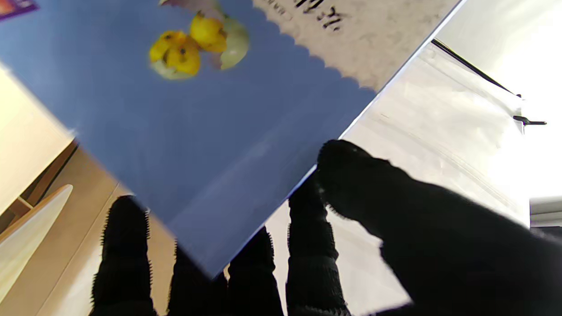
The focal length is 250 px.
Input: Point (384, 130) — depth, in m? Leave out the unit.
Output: 0.692
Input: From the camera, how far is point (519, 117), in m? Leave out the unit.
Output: 0.990
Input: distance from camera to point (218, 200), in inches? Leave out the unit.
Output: 4.2
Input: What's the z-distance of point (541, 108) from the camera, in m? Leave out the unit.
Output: 1.066
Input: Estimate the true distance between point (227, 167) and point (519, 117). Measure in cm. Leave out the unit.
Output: 130.6
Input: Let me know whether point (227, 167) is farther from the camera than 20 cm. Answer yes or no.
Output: No.
